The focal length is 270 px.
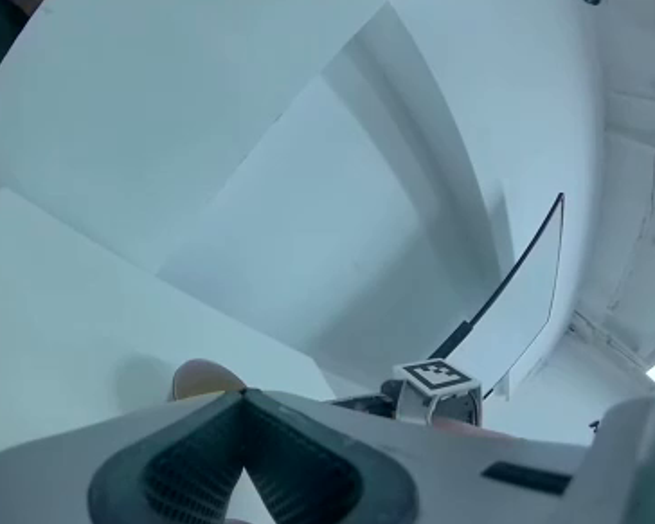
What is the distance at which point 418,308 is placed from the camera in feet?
4.155

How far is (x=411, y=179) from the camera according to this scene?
0.890 metres

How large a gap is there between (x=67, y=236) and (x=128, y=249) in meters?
0.105

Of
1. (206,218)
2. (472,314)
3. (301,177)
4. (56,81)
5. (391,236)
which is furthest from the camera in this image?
(472,314)

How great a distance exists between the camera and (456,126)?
69.0 centimetres

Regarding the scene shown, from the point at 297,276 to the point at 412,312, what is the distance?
2.194 ft

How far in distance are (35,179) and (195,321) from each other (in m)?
0.357

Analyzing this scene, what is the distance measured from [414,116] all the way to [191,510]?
92.4cm

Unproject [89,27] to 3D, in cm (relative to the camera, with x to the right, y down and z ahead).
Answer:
(-29.5, -33.8, 20.5)

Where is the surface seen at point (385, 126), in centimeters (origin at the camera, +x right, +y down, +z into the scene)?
(18.0, -37.5, 75.3)

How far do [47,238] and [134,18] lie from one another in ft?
1.124

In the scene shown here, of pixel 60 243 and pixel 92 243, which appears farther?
pixel 92 243

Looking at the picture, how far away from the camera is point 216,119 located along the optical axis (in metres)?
0.364

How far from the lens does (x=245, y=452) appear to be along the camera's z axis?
9.2 cm

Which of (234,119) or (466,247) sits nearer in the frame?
(234,119)

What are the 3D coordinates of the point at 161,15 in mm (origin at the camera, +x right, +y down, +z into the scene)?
(-203, -359, 254)

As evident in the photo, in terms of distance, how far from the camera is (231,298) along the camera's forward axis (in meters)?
0.739

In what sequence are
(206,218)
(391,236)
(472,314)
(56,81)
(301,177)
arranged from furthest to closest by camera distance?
(472,314) → (391,236) → (301,177) → (206,218) → (56,81)

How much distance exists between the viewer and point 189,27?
0.933ft

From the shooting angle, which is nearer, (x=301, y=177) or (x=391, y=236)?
(x=301, y=177)

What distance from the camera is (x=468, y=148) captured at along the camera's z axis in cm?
74.5

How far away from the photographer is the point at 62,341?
17.1cm
